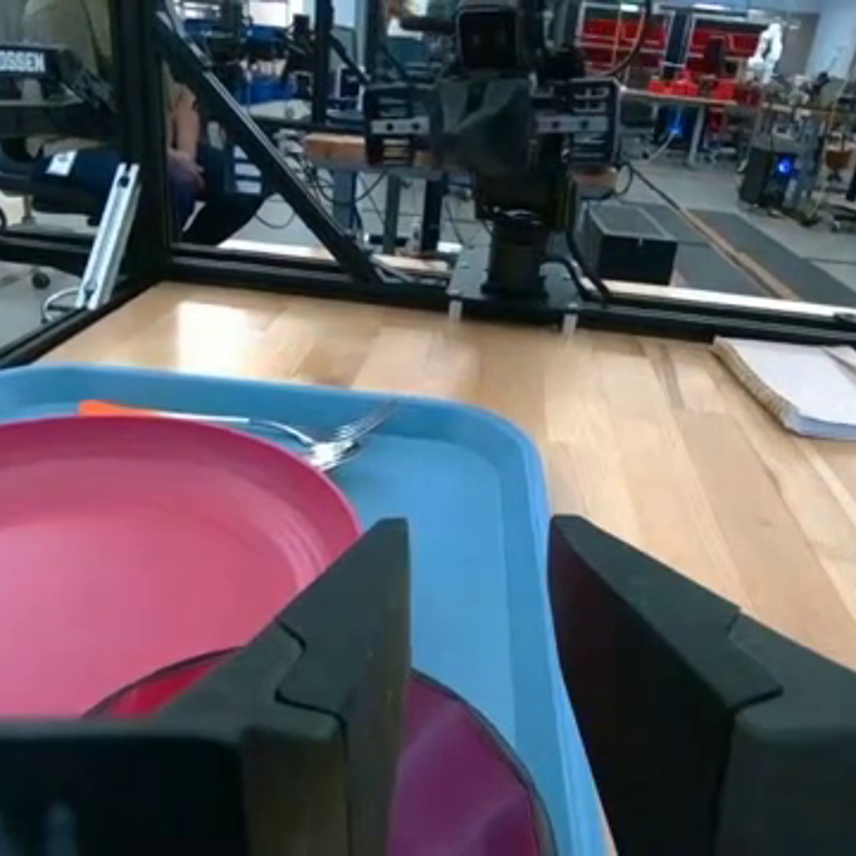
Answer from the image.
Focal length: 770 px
Distance from the jaw tips to the plate at [43, 555] along the approach axis? -> about 201mm
In the left-right direction, how far is the plate at [43, 555] from the fingers? -> left 177mm
How far above or below the gripper's pointing line does the plate at [43, 555] sit in the in-hand camera? -> down 118mm
